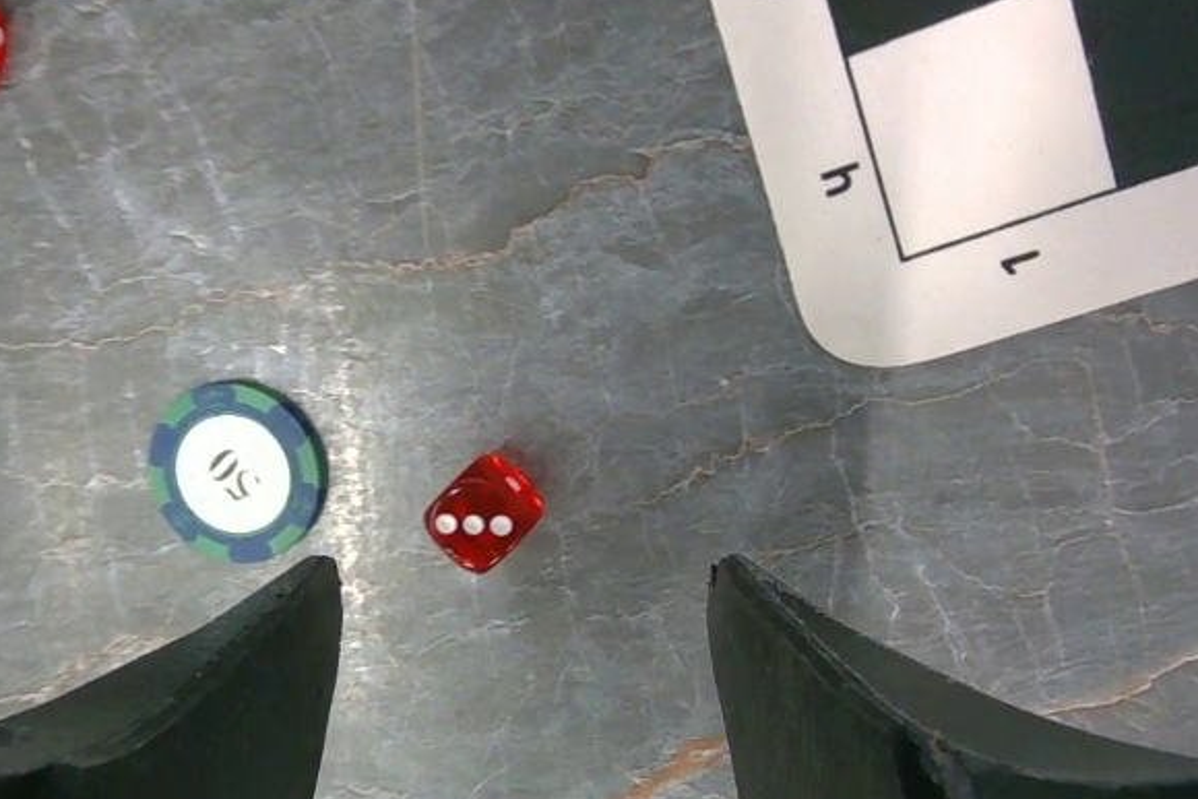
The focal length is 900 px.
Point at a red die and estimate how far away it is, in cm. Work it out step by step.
Pixel: (484, 510)
Edges: (446, 551), (524, 474)
Apparent size = √((524 − 446)² + (551 − 474)²) = 110 px
Physical size ≈ 2.1 cm
Distance = focal length × physical size / apparent size = 900 × 2.1 / 110 = 17.2 cm
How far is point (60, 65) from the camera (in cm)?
18.3
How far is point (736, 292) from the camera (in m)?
0.170
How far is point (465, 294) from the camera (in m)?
0.179
